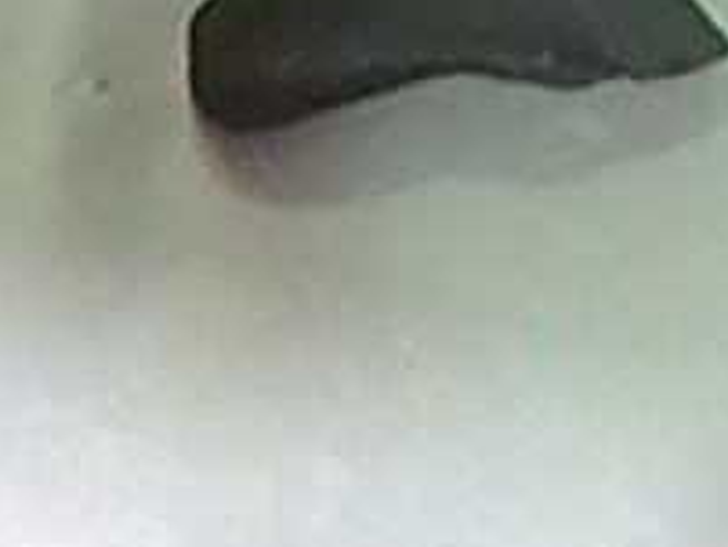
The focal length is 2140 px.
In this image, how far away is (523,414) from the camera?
1.430 ft

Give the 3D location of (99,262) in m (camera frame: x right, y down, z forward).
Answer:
(-0.056, -0.002, 0.449)

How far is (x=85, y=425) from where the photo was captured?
423 millimetres

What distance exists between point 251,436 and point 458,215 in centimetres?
7.2

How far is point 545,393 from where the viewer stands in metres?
0.440

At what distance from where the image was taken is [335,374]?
1.434 feet

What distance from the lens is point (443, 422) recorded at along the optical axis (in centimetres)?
43.2

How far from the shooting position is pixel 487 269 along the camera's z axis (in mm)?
456

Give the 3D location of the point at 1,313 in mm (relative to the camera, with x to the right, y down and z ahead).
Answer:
(-74, 8, 438)

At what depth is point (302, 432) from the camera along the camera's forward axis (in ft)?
1.402

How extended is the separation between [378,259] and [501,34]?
0.063 m

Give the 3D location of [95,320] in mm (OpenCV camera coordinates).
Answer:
(-55, 10, 439)

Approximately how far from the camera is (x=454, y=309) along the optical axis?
449 mm

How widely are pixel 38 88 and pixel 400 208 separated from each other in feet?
0.291

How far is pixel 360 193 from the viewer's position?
0.464m
